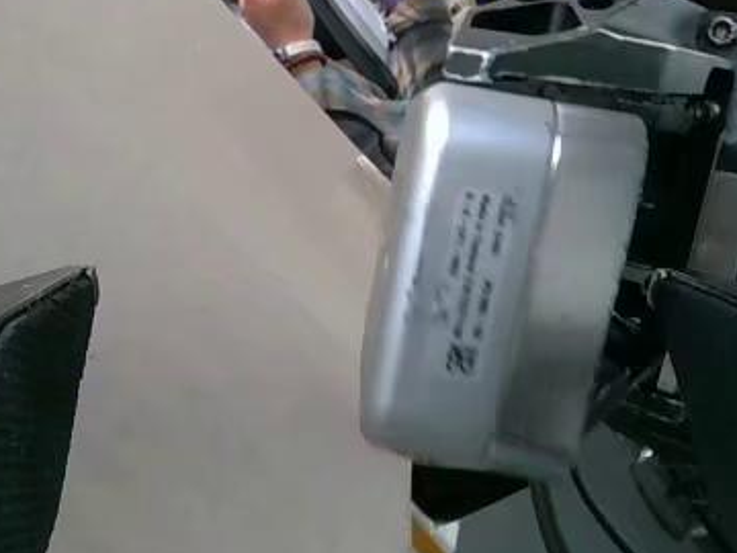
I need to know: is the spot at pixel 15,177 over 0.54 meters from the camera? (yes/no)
No
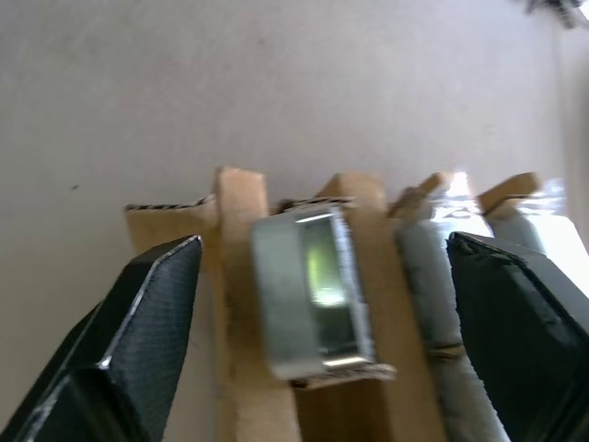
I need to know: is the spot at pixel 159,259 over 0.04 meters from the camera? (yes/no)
Yes
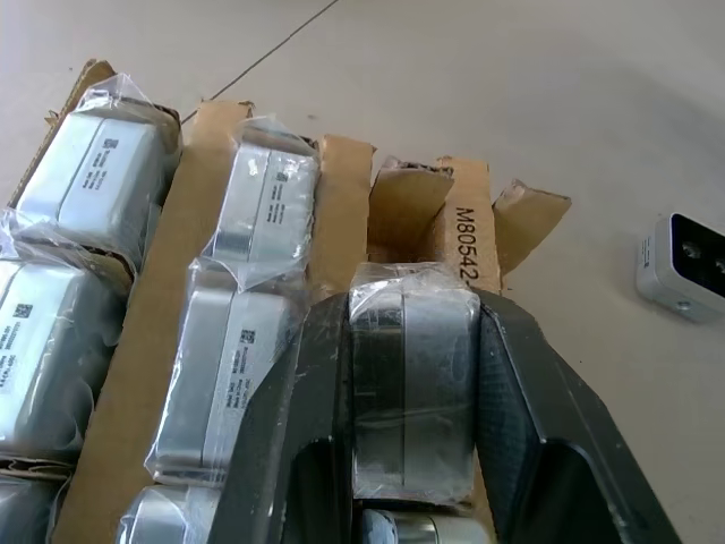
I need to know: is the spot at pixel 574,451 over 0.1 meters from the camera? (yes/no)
No
